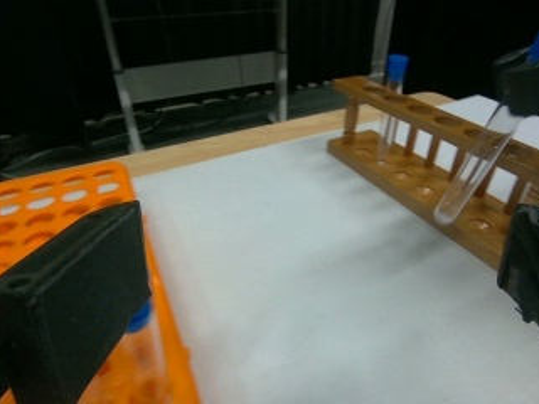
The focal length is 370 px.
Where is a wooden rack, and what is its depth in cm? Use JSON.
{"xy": [408, 175], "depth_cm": 36.9}
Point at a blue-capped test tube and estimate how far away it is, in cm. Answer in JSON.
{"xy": [398, 61], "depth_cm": 32.6}
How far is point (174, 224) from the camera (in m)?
0.323
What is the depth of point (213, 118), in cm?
205.6
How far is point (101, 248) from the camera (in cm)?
7.0
